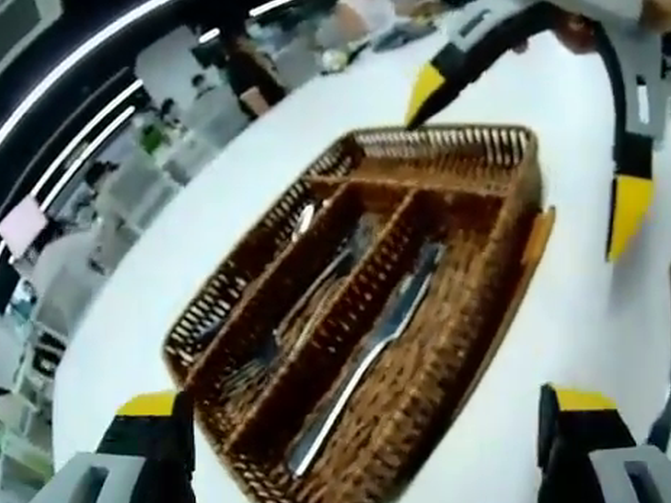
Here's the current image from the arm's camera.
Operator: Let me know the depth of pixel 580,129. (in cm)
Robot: 25.7 cm.
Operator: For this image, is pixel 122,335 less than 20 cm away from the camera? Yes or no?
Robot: No.
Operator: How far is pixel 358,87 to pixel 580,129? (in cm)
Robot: 57.8 cm.
